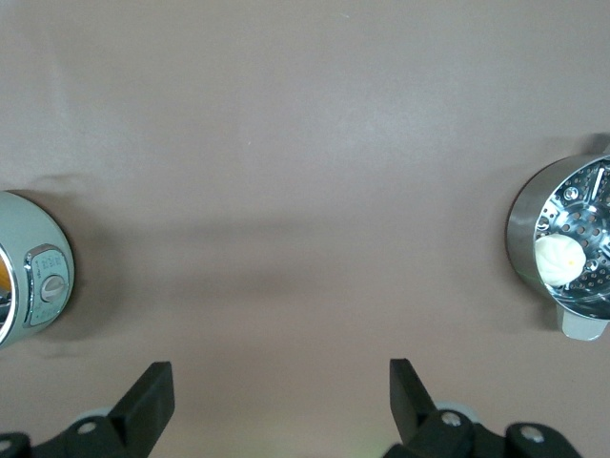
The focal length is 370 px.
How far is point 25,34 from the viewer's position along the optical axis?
562 mm

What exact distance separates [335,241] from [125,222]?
0.349 metres

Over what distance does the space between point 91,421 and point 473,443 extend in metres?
0.109

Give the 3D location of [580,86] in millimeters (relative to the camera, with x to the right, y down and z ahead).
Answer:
(403, -213, 539)

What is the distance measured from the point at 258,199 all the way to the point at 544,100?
0.458m

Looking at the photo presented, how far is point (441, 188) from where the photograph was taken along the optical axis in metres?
0.575

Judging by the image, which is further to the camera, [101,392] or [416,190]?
[101,392]

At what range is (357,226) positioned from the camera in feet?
1.942

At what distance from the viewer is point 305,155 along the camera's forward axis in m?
0.575

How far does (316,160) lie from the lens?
57.6 cm

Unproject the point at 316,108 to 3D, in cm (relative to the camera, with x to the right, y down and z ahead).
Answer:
(1.5, -18.6, 56.2)

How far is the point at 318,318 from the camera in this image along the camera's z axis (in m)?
0.623

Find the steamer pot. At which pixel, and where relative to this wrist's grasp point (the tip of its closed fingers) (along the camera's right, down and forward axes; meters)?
[593, 242], offset (0.464, -0.040, 0.414)

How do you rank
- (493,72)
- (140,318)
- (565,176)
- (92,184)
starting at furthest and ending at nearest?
(140,318)
(92,184)
(493,72)
(565,176)

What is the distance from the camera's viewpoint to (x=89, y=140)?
0.586m

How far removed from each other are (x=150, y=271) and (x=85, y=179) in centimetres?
18.2

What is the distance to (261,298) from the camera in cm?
62.1

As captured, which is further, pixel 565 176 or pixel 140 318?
pixel 140 318
